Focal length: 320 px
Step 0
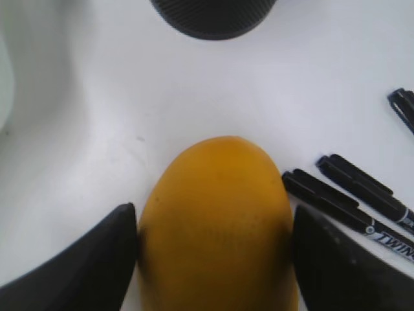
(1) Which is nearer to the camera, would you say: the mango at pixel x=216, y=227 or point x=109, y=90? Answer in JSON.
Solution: {"value": "mango at pixel x=216, y=227"}
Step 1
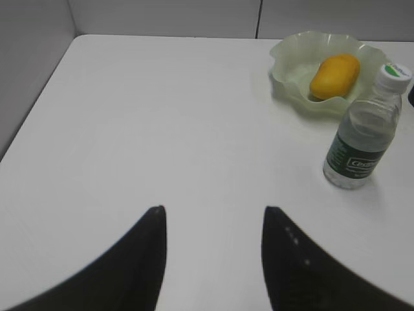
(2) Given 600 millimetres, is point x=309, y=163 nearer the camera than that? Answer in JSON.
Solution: {"value": true}
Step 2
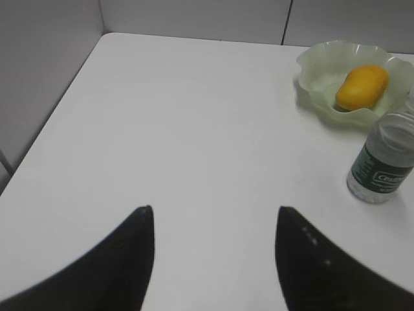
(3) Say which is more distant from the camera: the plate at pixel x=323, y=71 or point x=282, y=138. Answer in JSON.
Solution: {"value": "plate at pixel x=323, y=71"}
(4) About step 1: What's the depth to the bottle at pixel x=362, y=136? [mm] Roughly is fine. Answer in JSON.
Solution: {"value_mm": 366}
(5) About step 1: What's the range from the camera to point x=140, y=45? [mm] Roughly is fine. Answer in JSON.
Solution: {"value_mm": 675}
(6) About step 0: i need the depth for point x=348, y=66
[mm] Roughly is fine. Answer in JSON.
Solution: {"value_mm": 176}
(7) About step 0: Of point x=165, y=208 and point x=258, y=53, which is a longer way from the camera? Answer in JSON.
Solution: {"value": "point x=258, y=53"}
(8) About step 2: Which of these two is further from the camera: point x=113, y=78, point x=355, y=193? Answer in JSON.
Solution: {"value": "point x=113, y=78"}
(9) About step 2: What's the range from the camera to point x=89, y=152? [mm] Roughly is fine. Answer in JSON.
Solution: {"value_mm": 468}
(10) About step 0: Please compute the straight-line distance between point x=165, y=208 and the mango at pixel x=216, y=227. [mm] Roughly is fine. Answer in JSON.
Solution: {"value_mm": 20}
